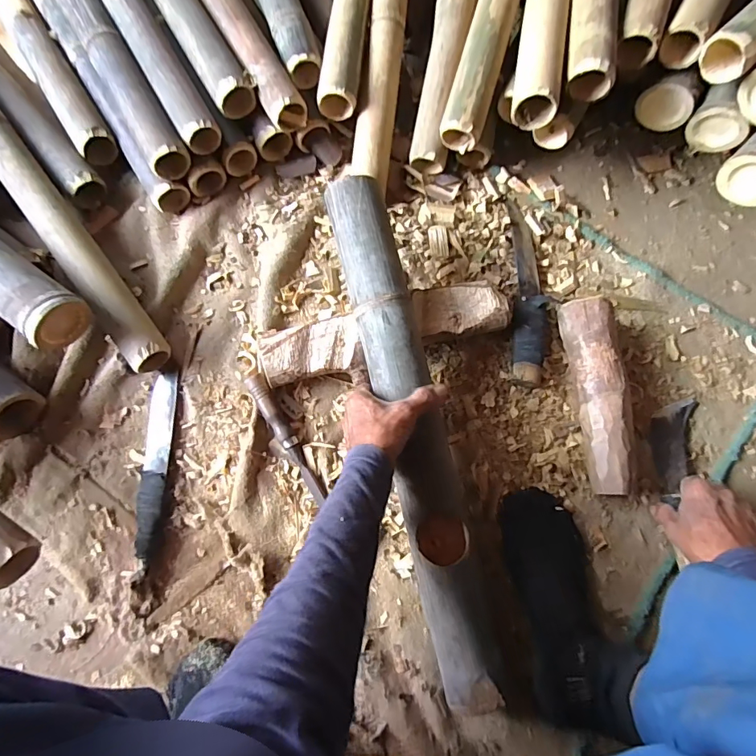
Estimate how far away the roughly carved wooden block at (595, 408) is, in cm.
59.5
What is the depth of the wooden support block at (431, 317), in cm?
62.4
